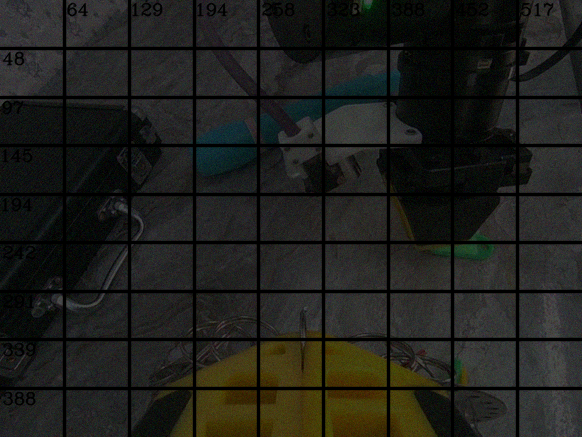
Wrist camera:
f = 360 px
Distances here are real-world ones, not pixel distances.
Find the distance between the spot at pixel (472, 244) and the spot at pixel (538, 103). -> Estimated: 18.6 centimeters.
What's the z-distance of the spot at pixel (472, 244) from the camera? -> Maybe 25.8 centimeters.
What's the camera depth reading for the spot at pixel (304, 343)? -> It's 8.3 centimeters away.
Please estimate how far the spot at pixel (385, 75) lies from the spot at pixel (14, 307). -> That's roughly 39.1 centimeters.
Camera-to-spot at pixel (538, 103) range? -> Estimated at 34.0 centimeters.
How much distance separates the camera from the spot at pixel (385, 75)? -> About 36.7 centimeters from the camera.
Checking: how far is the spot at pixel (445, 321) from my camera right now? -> It's roughly 24.7 centimeters from the lens.
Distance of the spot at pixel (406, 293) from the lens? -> 26.4 centimeters from the camera.
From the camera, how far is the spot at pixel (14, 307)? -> It's roughly 27.3 centimeters from the lens.
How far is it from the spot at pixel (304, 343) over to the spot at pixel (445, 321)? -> It's about 19.8 centimeters.
